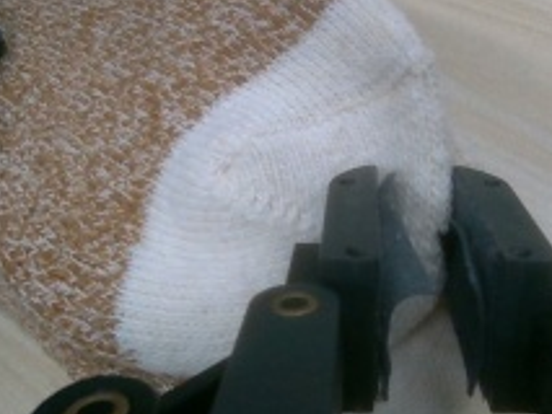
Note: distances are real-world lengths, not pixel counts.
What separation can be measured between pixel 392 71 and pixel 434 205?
0.03 m

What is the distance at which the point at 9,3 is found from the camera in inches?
7.20

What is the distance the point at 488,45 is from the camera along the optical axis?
163 millimetres

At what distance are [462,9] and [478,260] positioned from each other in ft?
0.39

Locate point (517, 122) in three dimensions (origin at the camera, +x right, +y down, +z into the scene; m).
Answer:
(0.069, -0.024, 0.153)

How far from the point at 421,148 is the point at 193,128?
0.178 ft

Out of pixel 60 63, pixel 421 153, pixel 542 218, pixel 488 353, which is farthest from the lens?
pixel 60 63

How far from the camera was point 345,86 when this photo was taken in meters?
0.11

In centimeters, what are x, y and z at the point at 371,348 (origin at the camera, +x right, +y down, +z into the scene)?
(1.3, 1.8, 7.4)

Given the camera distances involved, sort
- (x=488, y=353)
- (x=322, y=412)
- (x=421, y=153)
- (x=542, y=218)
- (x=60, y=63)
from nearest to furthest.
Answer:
(x=322, y=412) → (x=488, y=353) → (x=421, y=153) → (x=542, y=218) → (x=60, y=63)

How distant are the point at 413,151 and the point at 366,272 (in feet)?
0.10

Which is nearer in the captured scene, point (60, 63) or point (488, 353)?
point (488, 353)

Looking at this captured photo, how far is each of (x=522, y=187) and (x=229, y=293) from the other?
8.8cm

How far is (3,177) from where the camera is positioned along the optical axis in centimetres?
15.9

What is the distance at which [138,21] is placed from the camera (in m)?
0.16

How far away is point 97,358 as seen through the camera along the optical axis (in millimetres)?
123

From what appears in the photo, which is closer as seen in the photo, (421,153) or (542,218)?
(421,153)

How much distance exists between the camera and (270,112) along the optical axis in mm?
119

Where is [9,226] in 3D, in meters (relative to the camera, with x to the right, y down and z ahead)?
(-0.066, 0.005, 0.153)

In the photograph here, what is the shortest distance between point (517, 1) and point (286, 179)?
0.11 m

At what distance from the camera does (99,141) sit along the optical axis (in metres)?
0.15

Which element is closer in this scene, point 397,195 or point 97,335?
point 397,195

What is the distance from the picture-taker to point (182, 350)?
0.11 meters
